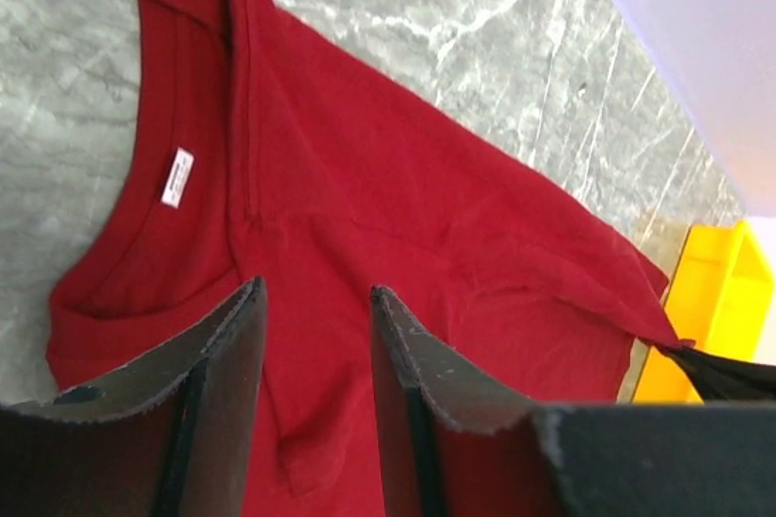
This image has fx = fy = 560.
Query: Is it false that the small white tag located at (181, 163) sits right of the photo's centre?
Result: yes
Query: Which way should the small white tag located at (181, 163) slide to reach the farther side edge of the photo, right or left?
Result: right
